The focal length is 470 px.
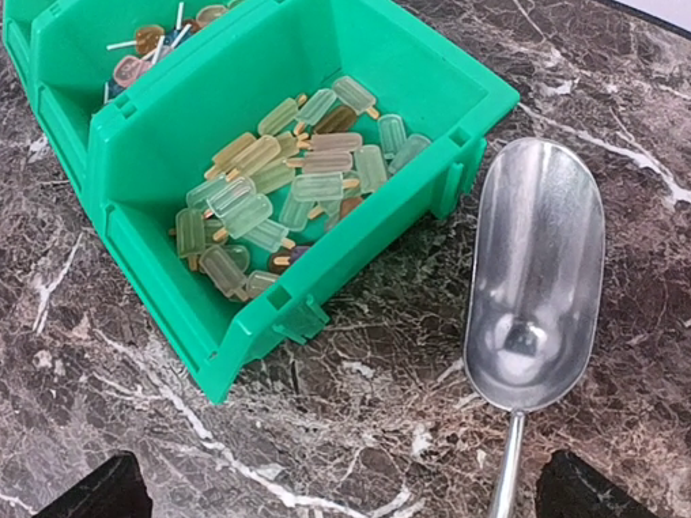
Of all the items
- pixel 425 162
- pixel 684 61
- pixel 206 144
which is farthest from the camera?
pixel 684 61

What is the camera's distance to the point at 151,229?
0.762 feet

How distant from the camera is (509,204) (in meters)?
0.18

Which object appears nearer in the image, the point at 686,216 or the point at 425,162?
the point at 425,162

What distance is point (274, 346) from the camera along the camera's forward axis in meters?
0.22

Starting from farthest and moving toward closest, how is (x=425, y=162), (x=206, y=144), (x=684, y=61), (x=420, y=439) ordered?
(x=684, y=61) → (x=206, y=144) → (x=420, y=439) → (x=425, y=162)

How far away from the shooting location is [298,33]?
0.716 ft

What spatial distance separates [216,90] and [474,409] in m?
0.20

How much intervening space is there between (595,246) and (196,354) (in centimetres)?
17.7

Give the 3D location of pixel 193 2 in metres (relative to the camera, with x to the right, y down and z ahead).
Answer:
(-0.107, -0.180, 0.282)

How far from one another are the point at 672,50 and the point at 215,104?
1.047 ft

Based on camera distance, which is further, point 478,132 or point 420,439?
point 420,439

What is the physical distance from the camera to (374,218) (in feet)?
0.54

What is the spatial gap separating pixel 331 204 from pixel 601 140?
16.8 centimetres

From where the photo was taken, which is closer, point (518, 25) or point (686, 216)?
point (686, 216)

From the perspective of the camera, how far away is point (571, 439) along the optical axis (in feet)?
0.66

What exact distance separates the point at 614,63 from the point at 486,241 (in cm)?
19.5

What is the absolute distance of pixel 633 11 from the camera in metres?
0.28

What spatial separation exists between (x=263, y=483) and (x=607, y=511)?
18.1 centimetres

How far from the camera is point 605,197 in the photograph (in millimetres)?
236

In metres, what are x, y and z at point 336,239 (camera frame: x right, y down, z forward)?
(-0.003, -0.007, 0.163)

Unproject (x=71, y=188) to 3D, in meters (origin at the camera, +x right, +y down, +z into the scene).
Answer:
(-0.184, -0.047, 0.274)

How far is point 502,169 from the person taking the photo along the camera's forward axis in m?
0.18
